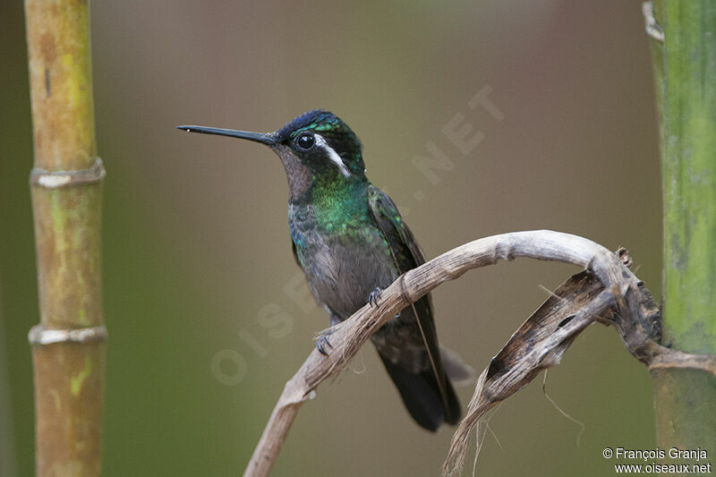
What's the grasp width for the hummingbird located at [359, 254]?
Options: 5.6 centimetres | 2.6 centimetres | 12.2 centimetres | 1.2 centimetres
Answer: 2.6 centimetres
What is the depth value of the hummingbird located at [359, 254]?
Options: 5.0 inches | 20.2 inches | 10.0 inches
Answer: 10.0 inches
